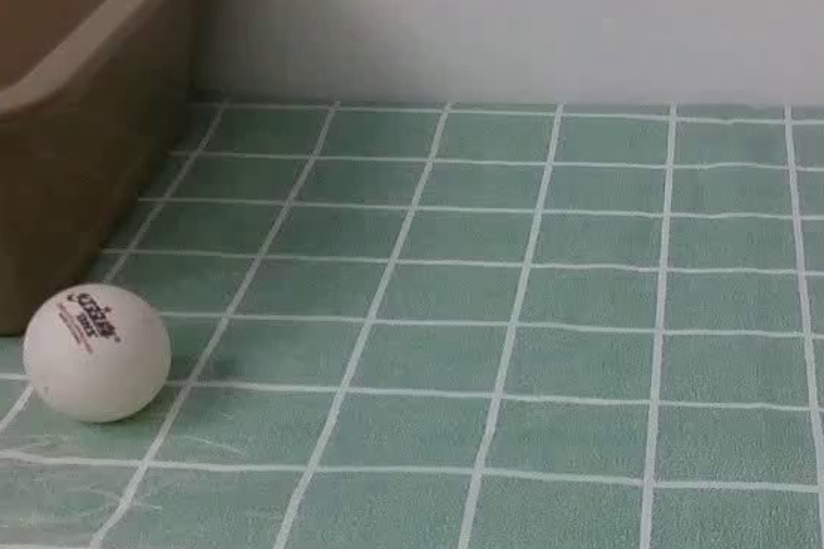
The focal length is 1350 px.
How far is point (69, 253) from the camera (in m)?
0.45
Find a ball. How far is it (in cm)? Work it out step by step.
Location: (97, 351)
Opposite edges: (96, 284), (96, 421)
Apparent size = 421 - 284 = 137 px
Physical size ≈ 3.9 cm
Depth = focal length * physical size / apparent size = 1350 * 3.9 / 137 = 38.4 cm
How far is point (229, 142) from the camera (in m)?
0.55
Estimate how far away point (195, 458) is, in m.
0.39
